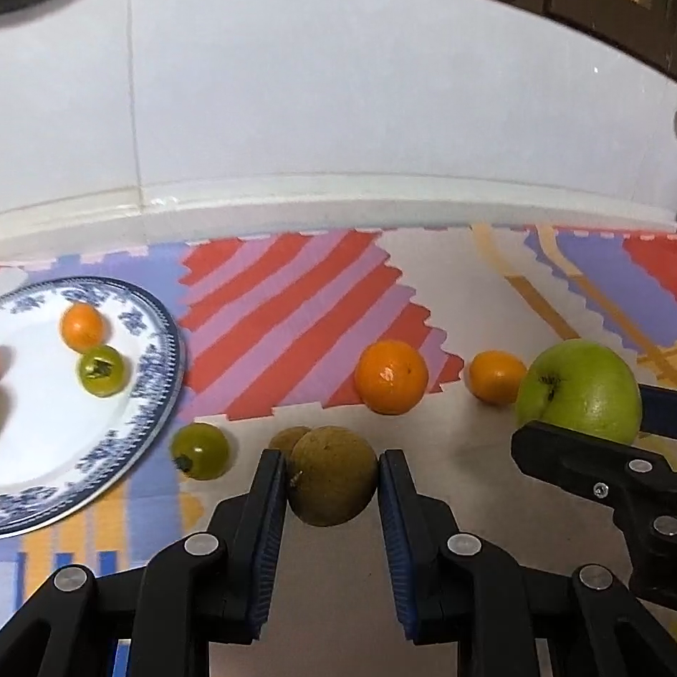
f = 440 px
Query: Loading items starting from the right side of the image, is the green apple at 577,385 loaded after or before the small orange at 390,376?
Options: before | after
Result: before
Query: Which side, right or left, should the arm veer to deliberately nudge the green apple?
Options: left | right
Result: right
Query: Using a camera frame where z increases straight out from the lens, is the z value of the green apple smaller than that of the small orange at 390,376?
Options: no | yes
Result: yes
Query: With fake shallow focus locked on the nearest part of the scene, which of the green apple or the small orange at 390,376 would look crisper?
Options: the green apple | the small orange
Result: the green apple
